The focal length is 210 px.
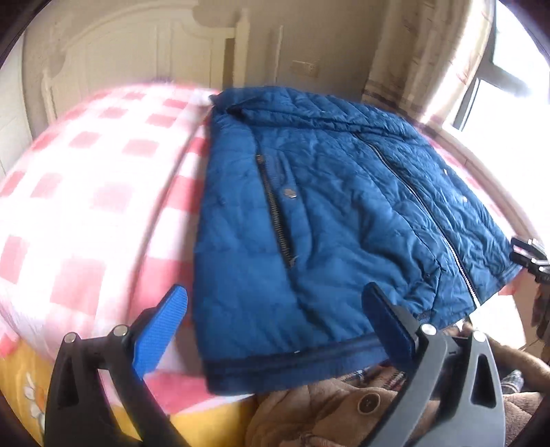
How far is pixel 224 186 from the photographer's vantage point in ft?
0.671

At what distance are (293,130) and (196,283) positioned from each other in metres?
0.290

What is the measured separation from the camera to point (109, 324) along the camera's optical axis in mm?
117

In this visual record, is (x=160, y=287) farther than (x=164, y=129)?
No

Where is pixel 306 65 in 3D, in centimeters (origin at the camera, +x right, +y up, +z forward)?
(18.7, 94.4, 97.1)

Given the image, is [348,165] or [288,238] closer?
[288,238]

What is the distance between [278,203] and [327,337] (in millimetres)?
128

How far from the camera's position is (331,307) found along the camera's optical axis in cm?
12.5

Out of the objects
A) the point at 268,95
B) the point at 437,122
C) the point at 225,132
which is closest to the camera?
the point at 225,132

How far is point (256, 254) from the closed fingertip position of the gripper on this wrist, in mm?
28

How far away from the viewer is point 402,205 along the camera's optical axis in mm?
207

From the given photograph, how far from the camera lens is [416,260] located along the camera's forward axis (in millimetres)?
150

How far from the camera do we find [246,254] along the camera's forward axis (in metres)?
0.149

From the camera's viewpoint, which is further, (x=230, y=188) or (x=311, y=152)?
(x=311, y=152)

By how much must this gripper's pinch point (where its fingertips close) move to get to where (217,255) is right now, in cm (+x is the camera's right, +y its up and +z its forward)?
(-4.0, 1.4, 1.5)

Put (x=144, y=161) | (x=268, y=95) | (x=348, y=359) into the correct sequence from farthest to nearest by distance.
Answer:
(x=268, y=95) > (x=144, y=161) > (x=348, y=359)

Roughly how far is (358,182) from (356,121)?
0.701 ft

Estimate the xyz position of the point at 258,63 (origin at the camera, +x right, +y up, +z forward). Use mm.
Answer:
(-89, 928, 944)

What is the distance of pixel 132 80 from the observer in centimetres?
80.7

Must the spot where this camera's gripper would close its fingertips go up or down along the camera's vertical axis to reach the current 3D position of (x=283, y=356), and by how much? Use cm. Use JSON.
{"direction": "down", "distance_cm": 3.9}

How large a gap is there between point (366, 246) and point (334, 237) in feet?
0.090

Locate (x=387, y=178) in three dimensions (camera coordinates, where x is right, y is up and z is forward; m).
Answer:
(0.151, 0.064, 0.248)

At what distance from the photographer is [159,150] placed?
0.277 meters

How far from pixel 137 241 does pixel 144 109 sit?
0.337 m

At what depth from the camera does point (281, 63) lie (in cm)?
95.0

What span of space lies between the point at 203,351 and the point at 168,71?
1.324m

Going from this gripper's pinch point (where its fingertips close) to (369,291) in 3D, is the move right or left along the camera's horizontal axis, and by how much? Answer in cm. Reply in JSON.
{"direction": "right", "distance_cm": 4.9}
